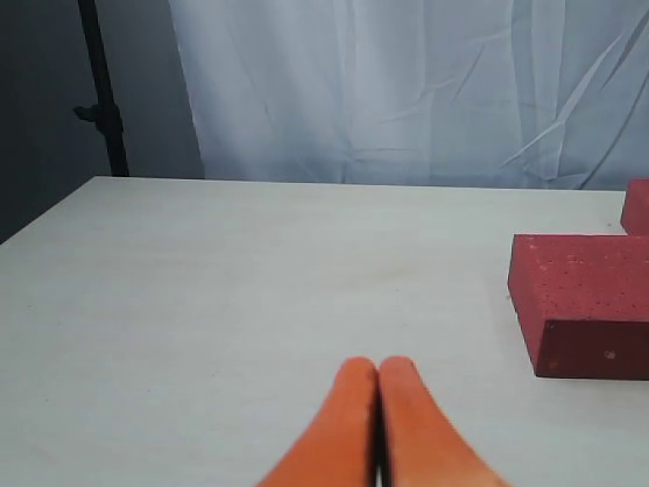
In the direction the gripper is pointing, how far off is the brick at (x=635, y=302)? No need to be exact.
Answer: 0.25 m
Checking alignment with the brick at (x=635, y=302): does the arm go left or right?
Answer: right
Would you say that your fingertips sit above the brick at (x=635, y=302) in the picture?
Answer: no
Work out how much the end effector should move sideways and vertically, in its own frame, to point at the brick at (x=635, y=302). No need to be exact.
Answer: 0.18 m to the right / 0.10 m down
